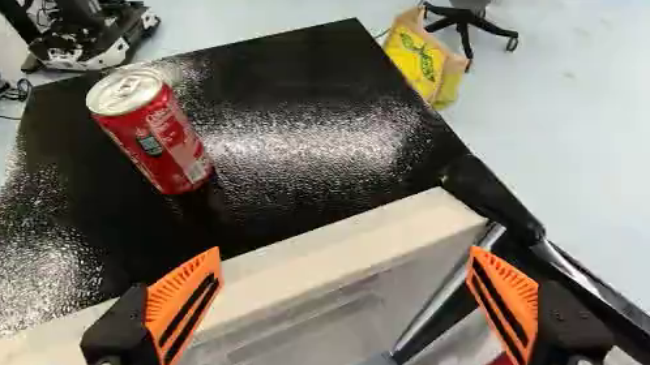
Give your best guess for how wide the can is. [mm] Return JSON. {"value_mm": 53}
The can — depth? [mm] Return JSON. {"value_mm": 240}
